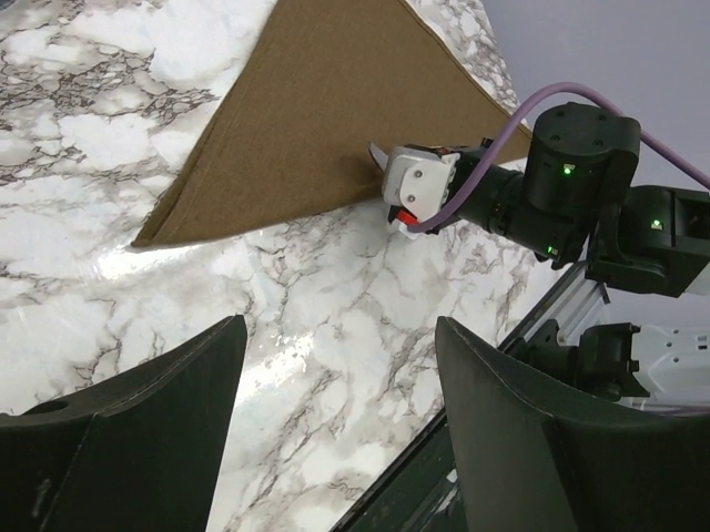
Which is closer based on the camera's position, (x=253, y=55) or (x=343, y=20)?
(x=253, y=55)

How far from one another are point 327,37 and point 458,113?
0.739ft

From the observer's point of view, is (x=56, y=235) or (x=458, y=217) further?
(x=458, y=217)

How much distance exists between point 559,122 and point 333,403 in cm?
29.3

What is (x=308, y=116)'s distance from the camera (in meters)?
0.43

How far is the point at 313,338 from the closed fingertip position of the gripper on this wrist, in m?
0.25

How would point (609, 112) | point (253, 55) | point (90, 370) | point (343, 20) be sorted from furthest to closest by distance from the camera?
point (343, 20), point (253, 55), point (609, 112), point (90, 370)

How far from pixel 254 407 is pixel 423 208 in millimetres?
207

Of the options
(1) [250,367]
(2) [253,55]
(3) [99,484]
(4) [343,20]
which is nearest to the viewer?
(3) [99,484]

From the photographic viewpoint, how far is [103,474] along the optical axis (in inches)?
2.67

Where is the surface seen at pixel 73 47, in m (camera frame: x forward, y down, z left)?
(0.305, -0.159, 0.202)

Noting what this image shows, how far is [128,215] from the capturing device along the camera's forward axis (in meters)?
0.31

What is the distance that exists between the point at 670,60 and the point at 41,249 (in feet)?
2.56

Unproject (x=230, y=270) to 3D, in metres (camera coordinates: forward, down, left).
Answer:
(0.352, 0.000, 0.104)

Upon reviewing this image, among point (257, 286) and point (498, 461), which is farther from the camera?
point (257, 286)

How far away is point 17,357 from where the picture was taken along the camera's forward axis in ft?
0.84

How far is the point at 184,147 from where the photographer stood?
34.5 cm

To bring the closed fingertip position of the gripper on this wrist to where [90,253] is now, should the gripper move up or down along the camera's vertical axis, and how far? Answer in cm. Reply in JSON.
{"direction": "up", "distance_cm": 3.1}

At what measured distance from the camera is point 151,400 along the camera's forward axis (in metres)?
0.08

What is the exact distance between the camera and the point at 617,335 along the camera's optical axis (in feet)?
1.67

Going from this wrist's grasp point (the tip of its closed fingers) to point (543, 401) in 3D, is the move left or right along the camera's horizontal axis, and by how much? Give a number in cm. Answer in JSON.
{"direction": "right", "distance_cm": 3.9}

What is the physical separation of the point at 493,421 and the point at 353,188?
38.1 centimetres

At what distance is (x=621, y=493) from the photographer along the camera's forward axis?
0.05 m

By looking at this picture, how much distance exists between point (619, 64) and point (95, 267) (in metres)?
0.74

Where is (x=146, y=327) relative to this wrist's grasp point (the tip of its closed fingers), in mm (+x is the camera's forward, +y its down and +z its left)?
(156, 21, 143)

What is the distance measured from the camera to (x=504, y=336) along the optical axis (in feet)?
1.93

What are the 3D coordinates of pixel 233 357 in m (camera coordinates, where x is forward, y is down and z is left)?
(0.136, 0.027, 0.039)
